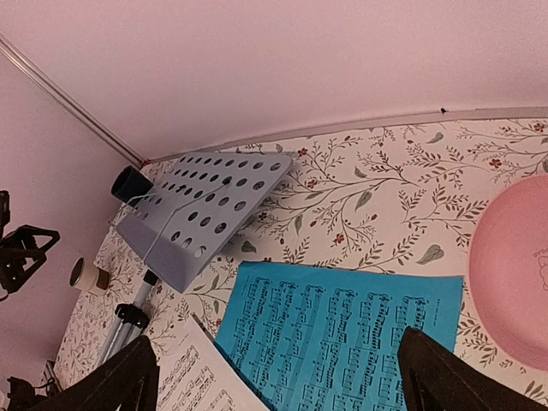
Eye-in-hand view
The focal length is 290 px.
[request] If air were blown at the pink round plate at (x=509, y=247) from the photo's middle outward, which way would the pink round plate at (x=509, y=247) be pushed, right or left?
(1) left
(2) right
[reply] (2)
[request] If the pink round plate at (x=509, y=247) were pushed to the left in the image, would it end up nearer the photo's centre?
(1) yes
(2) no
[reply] (1)
